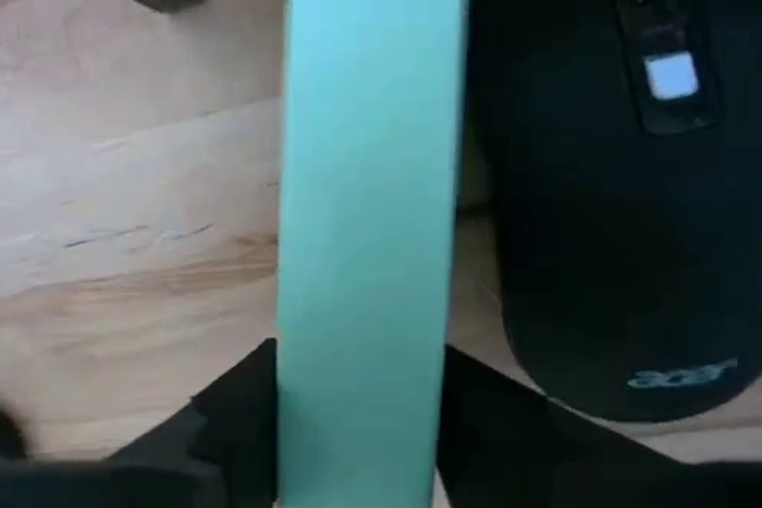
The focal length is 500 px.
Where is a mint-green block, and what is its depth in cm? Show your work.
Location: (374, 46)
Edge pixels: (280, 259), (449, 265)
Size in pixels = sqrt((449 - 280)^2 + (265 - 259)^2) = 169 px
Physical size ≈ 2.9 cm
Distance from the camera = focal length * physical size / size in pixels = 500 * 2.9 / 169 = 8.6 cm
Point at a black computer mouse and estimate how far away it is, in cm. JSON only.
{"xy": [633, 91], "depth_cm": 8.7}
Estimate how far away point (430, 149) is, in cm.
8.1
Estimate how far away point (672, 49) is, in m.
0.085
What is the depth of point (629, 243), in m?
0.096
